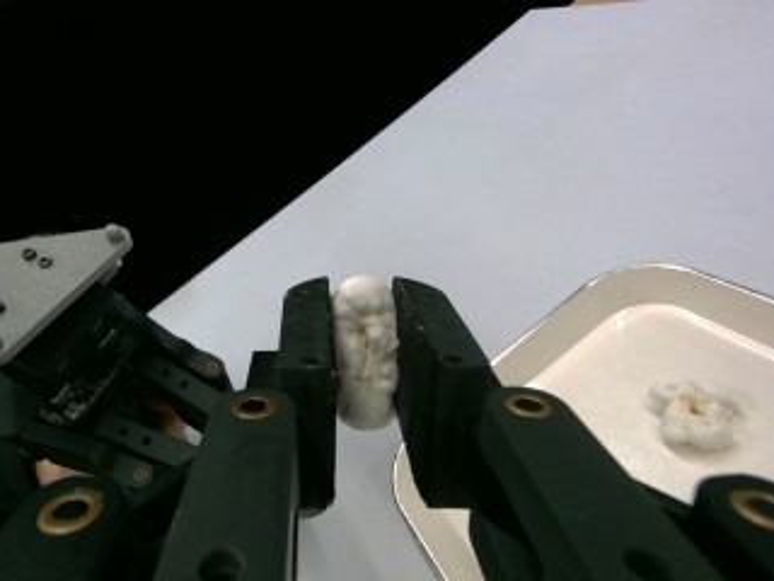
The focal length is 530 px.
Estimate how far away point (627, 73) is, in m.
0.360
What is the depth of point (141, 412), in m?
0.224
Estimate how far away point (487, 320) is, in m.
0.275
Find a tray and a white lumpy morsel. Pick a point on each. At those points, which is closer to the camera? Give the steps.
Tray: pixel (656, 325), depth ≈ 21.7 cm
White lumpy morsel: pixel (695, 412), depth ≈ 17.5 cm
Comparison: 17.5 < 21.7
Closer: white lumpy morsel
